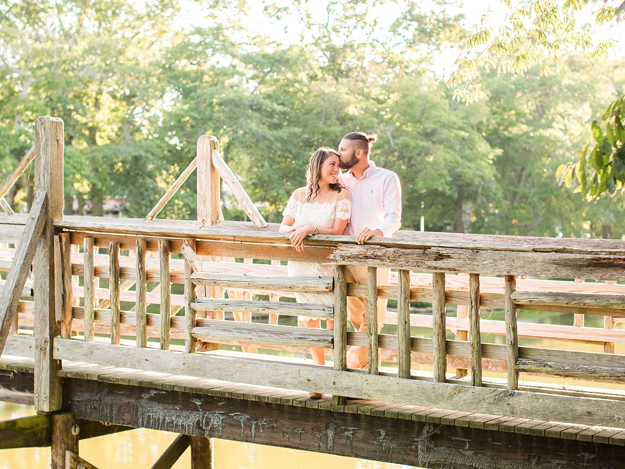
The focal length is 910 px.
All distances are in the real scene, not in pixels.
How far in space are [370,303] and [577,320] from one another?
3.07 meters

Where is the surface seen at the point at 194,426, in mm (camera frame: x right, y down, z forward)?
(-752, 1221, 5798)

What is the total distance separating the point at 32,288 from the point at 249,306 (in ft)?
5.66

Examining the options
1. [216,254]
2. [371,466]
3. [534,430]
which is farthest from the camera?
[371,466]

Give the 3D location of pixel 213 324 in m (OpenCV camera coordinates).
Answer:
(-0.63, 0.57, 5.75)

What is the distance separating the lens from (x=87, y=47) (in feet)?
83.8

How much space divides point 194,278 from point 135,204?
21673mm

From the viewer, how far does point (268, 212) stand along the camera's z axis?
2807cm

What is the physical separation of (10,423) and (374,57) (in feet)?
79.7

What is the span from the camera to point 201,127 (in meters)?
25.4

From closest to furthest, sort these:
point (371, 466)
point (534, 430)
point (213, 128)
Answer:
1. point (534, 430)
2. point (371, 466)
3. point (213, 128)

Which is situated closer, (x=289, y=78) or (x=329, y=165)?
(x=329, y=165)

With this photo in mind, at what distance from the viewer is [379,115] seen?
26929mm

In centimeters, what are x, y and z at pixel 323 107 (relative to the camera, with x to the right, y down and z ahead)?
(33, -369, 2646)

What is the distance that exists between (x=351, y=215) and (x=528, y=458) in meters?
1.73

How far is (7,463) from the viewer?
44.9 feet

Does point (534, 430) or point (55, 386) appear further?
point (55, 386)

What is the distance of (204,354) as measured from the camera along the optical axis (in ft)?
18.6

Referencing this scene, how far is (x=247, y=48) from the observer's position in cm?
2747

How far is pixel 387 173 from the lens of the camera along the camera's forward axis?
544 cm

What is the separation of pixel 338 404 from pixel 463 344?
32.4 inches

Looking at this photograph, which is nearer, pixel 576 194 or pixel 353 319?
pixel 353 319

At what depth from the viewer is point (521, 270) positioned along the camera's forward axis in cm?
455
